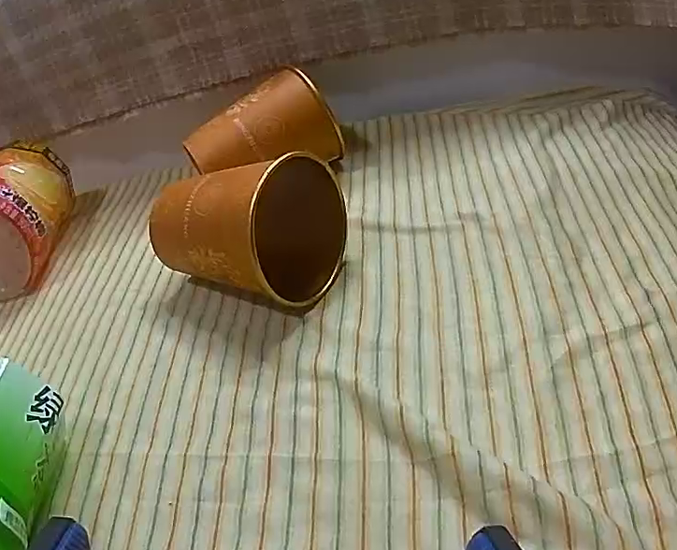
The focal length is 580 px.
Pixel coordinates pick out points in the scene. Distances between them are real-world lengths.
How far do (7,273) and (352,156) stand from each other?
0.809ft

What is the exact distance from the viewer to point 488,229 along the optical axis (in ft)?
0.99

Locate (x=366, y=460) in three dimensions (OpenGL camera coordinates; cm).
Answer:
(1.2, -7.1, -21.5)

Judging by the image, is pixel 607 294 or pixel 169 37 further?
pixel 169 37

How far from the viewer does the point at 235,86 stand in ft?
1.29

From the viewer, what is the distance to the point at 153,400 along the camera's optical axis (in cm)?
25.9

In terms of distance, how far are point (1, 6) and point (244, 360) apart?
12.36 inches

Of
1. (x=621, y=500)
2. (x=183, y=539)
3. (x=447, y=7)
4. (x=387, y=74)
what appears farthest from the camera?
(x=387, y=74)

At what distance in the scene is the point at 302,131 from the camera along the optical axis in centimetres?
34.6

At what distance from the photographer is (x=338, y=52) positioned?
382mm

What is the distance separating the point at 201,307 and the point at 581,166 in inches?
9.42

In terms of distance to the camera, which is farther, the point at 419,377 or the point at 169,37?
the point at 169,37

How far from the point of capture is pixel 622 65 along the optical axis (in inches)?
15.38

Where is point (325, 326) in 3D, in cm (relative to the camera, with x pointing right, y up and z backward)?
(-0.6, -2.5, -27.5)

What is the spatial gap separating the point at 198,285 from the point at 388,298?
0.11 m

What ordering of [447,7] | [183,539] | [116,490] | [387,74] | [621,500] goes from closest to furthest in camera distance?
[621,500], [183,539], [116,490], [447,7], [387,74]

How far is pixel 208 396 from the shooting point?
0.837ft

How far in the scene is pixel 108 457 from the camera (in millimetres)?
237

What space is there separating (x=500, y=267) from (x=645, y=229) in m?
0.09

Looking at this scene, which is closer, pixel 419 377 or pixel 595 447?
pixel 595 447

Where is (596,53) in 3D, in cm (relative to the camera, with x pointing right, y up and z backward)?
(19.7, 17.3, -38.6)

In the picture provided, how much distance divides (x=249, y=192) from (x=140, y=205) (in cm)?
19.2

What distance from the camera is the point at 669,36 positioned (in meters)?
0.37
